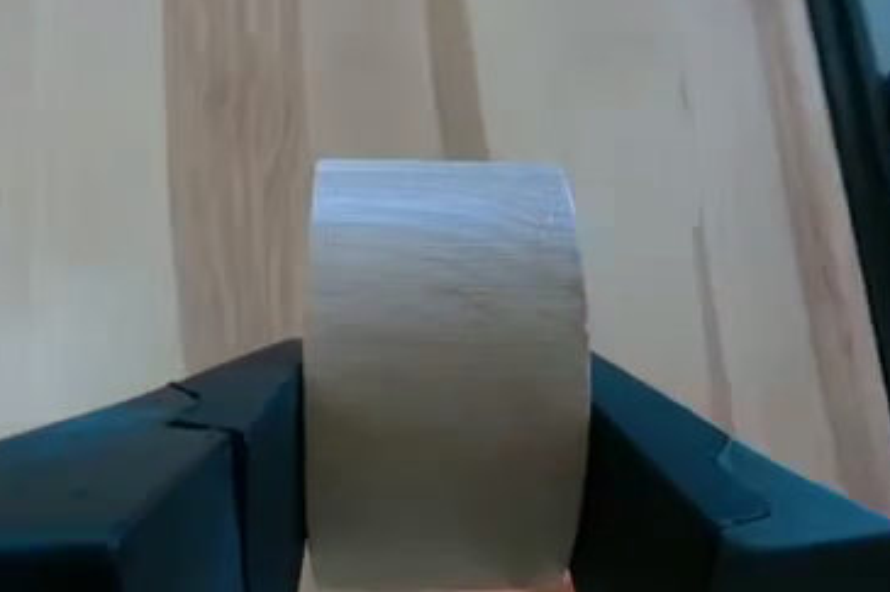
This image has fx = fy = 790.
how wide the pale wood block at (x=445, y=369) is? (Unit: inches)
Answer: 1.2 in
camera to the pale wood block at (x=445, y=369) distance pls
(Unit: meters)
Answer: 0.085 m
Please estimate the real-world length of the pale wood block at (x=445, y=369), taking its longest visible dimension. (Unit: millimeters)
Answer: 51 mm
